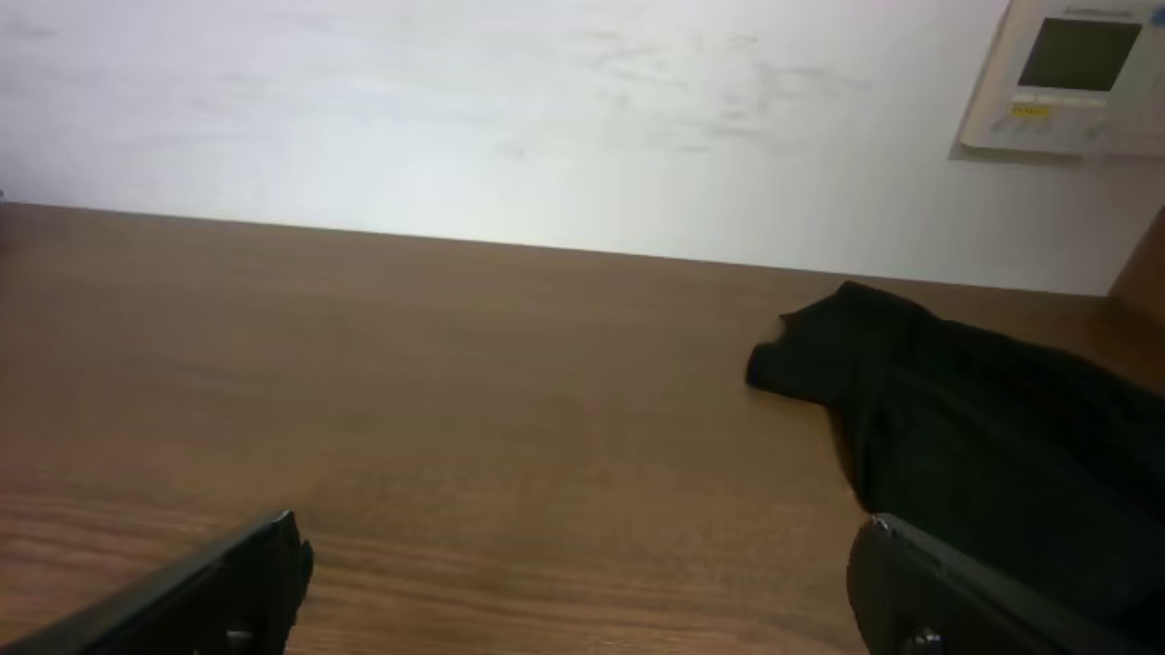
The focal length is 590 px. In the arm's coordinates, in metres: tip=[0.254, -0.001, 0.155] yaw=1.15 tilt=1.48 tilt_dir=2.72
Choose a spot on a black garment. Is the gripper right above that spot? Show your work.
Black garment: at (1005, 439)
Where the gripper would land: below the picture
Gap right in the picture ≈ 0.287 m
Gap up in the picture ≈ 0.231 m
Picture right, in the arm's axes = (cos(yaw), sin(yaw)) = (cos(1.15), sin(1.15)) = (0.408, 0.913)
Picture up, in the arm's axes = (-sin(yaw), cos(yaw)) = (-0.913, 0.408)
Move = gap right · picture right + gap up · picture up = 0.287 · (0.408, 0.913) + 0.231 · (-0.913, 0.408) = (-0.094, 0.356) m
Goal = tip + move = (0.254, -0.001) + (-0.094, 0.356) = (0.160, 0.355) m
Length of the move = √((-0.094)² + 0.356²) = 0.368 m
Lined up (within 0.02 m)? 0.368 ≥ 0.02, so no
